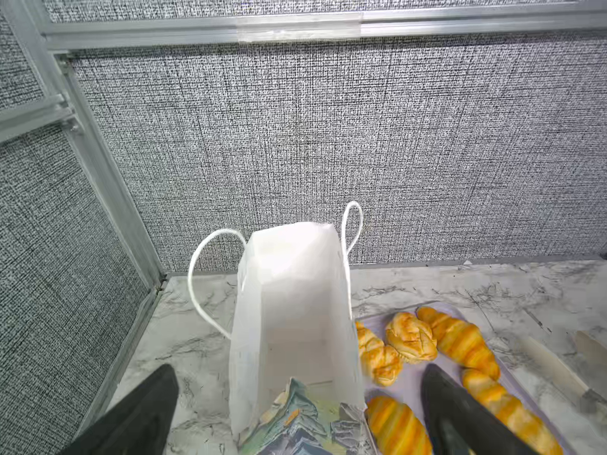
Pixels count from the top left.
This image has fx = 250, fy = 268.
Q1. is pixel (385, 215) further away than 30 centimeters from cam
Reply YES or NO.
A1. YES

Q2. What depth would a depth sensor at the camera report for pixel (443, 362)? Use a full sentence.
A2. From the lens, pixel (443, 362) is about 45.9 centimeters away.

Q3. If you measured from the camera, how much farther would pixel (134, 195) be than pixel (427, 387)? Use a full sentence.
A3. Compared with pixel (427, 387), pixel (134, 195) is farther from the lens by 47.0 centimeters.

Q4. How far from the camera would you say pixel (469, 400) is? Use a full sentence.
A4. Pixel (469, 400) lies at roughly 7.4 centimeters from the camera.

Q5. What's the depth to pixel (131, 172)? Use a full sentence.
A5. The depth of pixel (131, 172) is 52.5 centimeters.

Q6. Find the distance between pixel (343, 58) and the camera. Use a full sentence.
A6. The depth of pixel (343, 58) is 44.2 centimeters.

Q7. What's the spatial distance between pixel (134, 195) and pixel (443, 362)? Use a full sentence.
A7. A string stretched from pixel (134, 195) to pixel (443, 362) would measure 70.1 centimeters.

